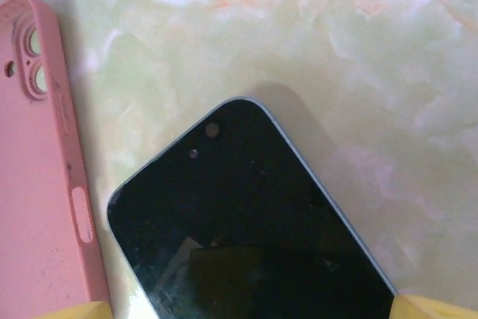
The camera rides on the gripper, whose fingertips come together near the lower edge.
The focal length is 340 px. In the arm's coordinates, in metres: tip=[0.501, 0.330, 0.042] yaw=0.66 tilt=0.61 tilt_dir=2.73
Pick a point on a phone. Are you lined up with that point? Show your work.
Phone: pixel (271, 298)
Going straight down, the gripper lands at: (267, 301)
Offset right in the picture: about 0.001 m
Offset up in the picture: about 0.000 m
Picture right, in the arm's axes = (cos(yaw), sin(yaw)) = (cos(0.66), sin(0.66)) = (0.790, 0.613)
Picture up, in the arm's axes = (-sin(yaw), cos(yaw)) = (-0.613, 0.790)
Move = offset right * picture right + offset up * picture up = 0.001 * (0.790, 0.613) + 0.000 * (-0.613, 0.790) = (0.001, 0.001) m
Goal = tip + move = (0.501, 0.330) + (0.001, 0.001) = (0.502, 0.331) m
Length of the move = sqrt(0.001^2 + 0.001^2) = 0.001 m
Lined up (within 0.02 m)? 0.001 < 0.02, so yes
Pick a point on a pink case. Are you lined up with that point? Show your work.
Pink case: pixel (31, 254)
Going straight down, the gripper lands at: (267, 301)
Offset right in the picture: about -0.108 m
Offset up in the picture: about 0.012 m
Picture right, in the arm's axes = (cos(yaw), sin(yaw)) = (cos(0.66), sin(0.66)) = (0.790, 0.613)
Picture up, in the arm's axes = (-sin(yaw), cos(yaw)) = (-0.613, 0.790)
Move = offset right * picture right + offset up * picture up = -0.108 * (0.790, 0.613) + 0.012 * (-0.613, 0.790) = (-0.093, -0.057) m
Goal = tip + move = (0.501, 0.330) + (-0.093, -0.057) = (0.408, 0.273) m
Length of the move = sqrt((-0.093)^2 + (-0.057)^2) = 0.109 m
Lined up (within 0.02 m)? 0.109 >= 0.02, so no
